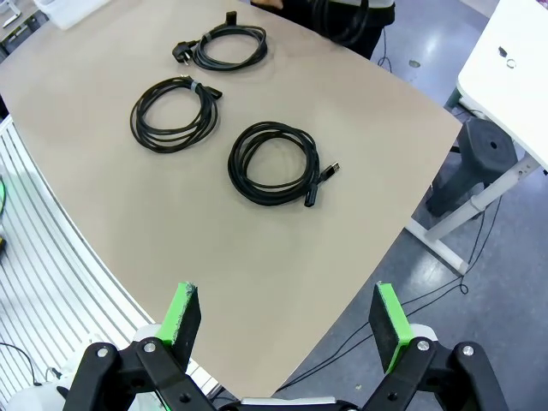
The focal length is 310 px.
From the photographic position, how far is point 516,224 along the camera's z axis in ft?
4.415

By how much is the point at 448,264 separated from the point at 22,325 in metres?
1.606

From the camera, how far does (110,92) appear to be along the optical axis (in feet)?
1.742

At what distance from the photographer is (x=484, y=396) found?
0.063 m

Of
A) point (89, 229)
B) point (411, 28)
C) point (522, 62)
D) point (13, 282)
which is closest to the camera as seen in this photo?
point (89, 229)

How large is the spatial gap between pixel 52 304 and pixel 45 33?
81.8cm

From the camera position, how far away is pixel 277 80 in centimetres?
52.5

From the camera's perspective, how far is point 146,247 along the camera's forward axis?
16.50 inches

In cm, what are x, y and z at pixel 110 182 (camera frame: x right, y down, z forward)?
(-27.2, -5.0, 45.7)

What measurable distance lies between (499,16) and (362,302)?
1.254 meters

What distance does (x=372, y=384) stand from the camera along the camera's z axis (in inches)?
44.12

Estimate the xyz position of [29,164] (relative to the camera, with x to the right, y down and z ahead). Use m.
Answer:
(-0.677, -0.132, 0.645)

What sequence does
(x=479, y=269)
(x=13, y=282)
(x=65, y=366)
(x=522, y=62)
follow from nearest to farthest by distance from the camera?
(x=65, y=366)
(x=13, y=282)
(x=522, y=62)
(x=479, y=269)

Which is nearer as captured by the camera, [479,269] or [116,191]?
[116,191]

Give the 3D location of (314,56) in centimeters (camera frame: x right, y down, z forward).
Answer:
(7.6, -30.8, 54.9)

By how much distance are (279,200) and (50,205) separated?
1.889 feet

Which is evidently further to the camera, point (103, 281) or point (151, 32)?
point (151, 32)

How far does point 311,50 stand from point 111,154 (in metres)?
0.426

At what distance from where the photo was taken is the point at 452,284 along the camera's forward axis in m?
1.254

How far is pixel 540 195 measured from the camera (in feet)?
4.604

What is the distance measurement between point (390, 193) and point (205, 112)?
32.2 centimetres

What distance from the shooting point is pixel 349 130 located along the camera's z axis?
1.592 feet
